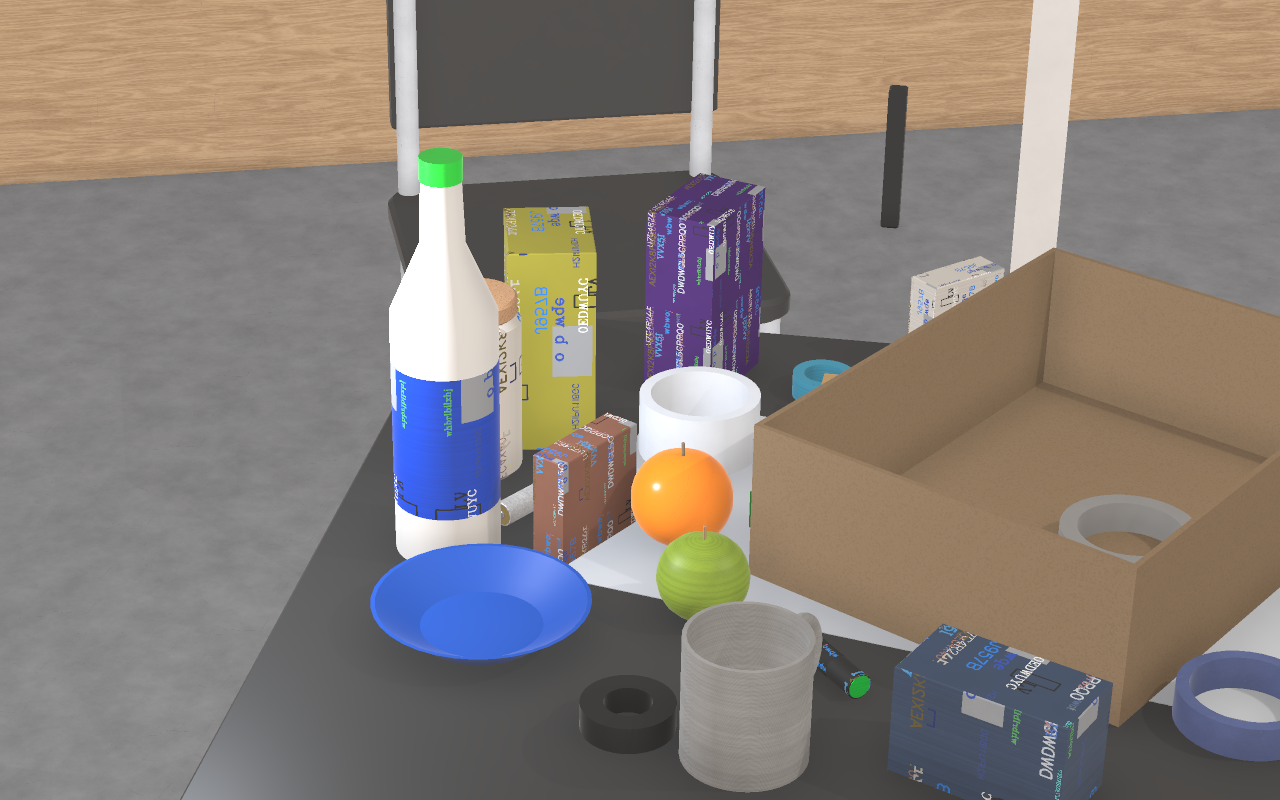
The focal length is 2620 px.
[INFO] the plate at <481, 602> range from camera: 6.0 feet.
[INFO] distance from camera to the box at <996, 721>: 5.2 feet.
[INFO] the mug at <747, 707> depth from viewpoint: 5.3 feet.
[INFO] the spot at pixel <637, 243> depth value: 10.5 feet.
